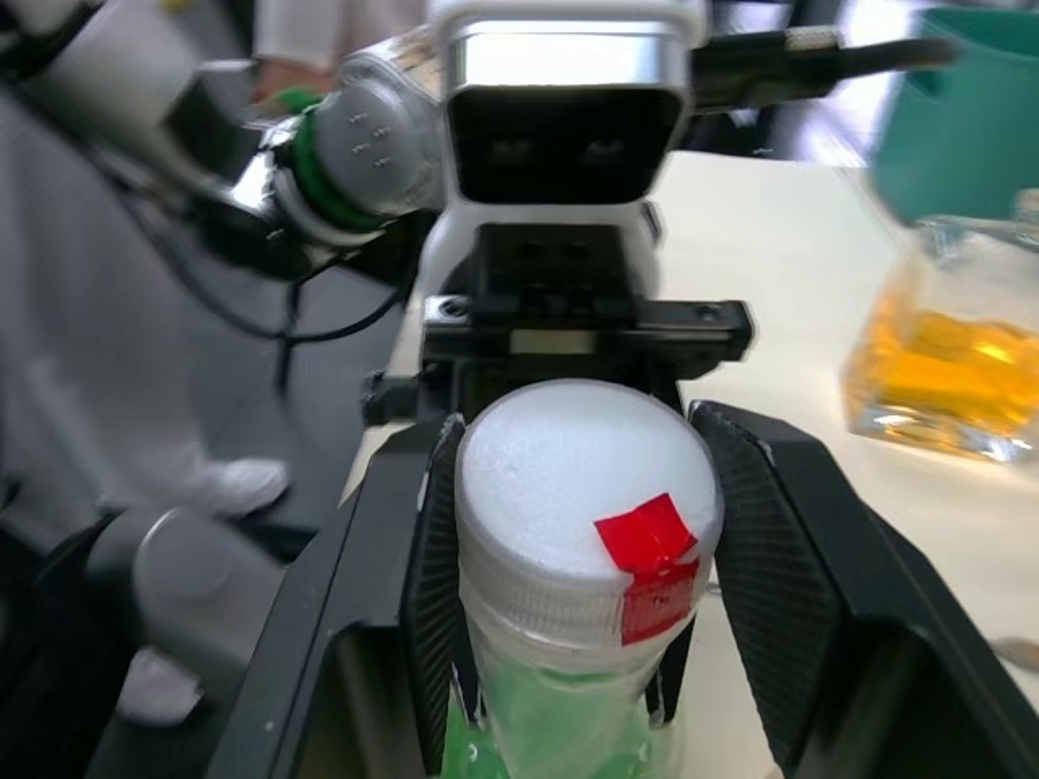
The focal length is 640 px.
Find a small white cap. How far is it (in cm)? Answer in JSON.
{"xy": [564, 455], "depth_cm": 8.6}
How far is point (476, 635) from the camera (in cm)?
9.6
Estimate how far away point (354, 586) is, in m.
0.06
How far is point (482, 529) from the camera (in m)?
0.08
